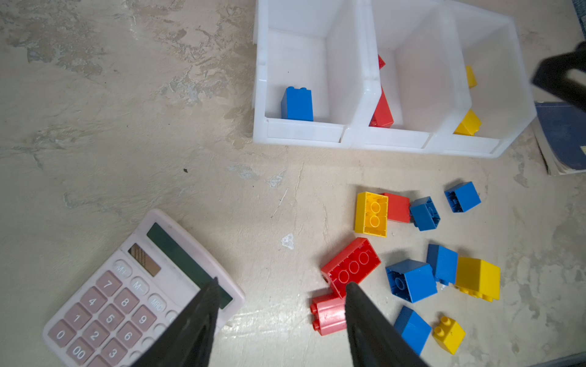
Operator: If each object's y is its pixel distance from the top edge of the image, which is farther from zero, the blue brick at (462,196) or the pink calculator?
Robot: the pink calculator
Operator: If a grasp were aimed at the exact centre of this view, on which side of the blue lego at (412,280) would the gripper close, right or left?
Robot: left
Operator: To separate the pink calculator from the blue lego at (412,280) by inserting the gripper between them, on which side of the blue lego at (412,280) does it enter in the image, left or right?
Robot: left
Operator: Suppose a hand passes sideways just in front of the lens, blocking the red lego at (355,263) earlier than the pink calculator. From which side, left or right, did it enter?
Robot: right
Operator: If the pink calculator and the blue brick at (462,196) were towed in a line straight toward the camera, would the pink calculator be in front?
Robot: yes
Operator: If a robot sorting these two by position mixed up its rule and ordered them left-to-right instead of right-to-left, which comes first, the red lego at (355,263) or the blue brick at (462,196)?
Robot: the red lego
